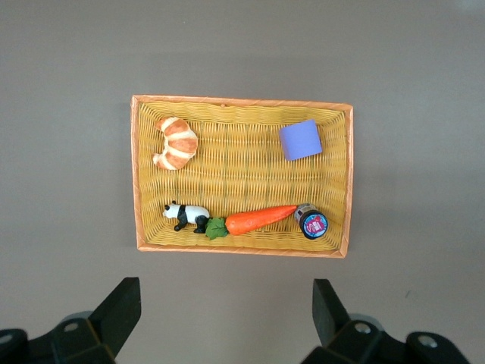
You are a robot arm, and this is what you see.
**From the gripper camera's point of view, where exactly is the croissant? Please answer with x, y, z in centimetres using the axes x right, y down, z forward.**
(-11.7, -8.3, 53.6)

